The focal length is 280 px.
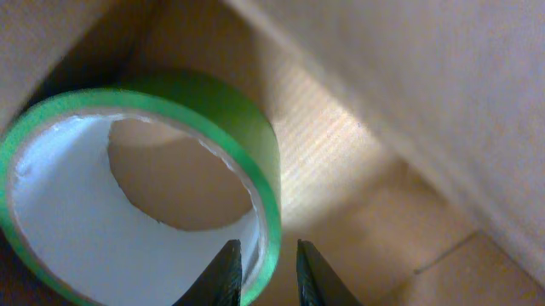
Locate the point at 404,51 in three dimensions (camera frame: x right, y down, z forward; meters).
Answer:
(0.054, -0.041, 0.111)

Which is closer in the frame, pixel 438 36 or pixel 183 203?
pixel 438 36

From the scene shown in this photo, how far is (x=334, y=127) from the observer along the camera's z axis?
0.406 feet

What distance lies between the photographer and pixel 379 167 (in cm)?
13.1

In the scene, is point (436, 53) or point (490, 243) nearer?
point (436, 53)

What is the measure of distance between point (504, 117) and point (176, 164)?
15.0 centimetres

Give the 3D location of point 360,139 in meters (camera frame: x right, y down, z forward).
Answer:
(0.041, -0.006, 0.126)

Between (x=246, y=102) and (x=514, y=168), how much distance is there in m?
0.130

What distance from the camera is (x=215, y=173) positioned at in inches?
5.28

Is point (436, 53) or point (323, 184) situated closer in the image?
point (436, 53)

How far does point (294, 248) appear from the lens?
0.151 metres

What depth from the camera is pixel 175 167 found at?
0.134 m

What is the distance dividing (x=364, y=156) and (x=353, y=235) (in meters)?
0.046

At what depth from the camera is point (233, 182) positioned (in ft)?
0.445

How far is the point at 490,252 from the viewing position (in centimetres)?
14.9

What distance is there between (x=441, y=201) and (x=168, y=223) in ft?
0.464

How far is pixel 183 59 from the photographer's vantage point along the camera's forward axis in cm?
11.4
